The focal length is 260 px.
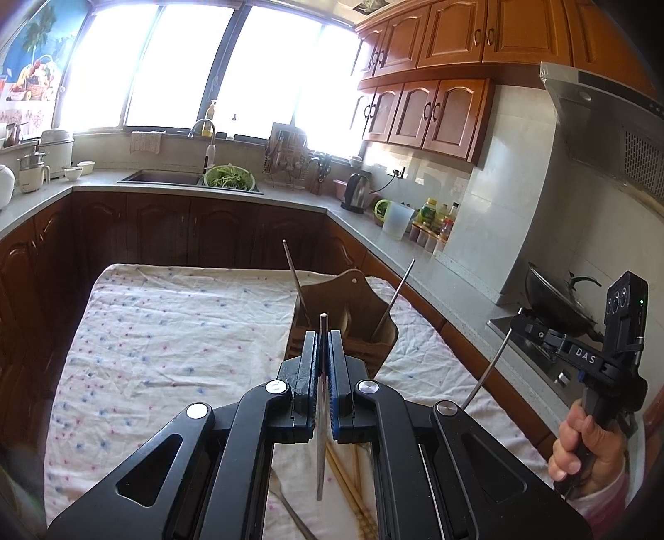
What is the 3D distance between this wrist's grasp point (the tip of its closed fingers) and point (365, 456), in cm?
27.6

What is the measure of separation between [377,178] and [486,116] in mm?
1141

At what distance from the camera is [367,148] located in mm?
2024

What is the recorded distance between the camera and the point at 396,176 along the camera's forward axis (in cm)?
166.9

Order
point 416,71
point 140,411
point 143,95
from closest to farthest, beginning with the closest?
1. point 140,411
2. point 416,71
3. point 143,95

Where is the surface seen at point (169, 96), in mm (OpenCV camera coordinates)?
(-1091, -1281, 1290)

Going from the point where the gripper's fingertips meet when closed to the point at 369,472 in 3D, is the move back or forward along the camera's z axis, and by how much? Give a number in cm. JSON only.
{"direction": "forward", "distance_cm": 13.0}

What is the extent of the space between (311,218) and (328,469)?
1.246m

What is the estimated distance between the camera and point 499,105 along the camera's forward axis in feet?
2.293

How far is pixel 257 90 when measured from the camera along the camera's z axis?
150.8 cm

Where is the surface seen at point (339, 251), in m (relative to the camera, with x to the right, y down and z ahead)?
(0.095, -0.104, 1.232)

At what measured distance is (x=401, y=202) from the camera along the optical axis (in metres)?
1.609

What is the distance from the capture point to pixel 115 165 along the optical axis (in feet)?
3.952

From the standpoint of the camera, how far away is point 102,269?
1.048 m

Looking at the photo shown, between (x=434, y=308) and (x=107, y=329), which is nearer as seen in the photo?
(x=107, y=329)

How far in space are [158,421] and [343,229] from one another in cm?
109.8

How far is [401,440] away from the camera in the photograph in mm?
50

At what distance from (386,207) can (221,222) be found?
821 millimetres

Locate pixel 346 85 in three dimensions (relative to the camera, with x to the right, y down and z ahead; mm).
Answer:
(216, -1495, 1650)

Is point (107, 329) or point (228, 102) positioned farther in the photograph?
point (228, 102)

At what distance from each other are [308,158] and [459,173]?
95.2cm

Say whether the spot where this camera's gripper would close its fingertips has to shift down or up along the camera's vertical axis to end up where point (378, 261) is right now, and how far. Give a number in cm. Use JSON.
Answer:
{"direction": "up", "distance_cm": 7.9}

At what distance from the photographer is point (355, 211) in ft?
4.898

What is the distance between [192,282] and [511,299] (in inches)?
42.98

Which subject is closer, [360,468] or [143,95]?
[360,468]

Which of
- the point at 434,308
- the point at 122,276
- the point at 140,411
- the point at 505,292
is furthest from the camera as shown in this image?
the point at 505,292

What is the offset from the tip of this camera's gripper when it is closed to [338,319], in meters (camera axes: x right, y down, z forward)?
(0.029, 0.037, 0.257)
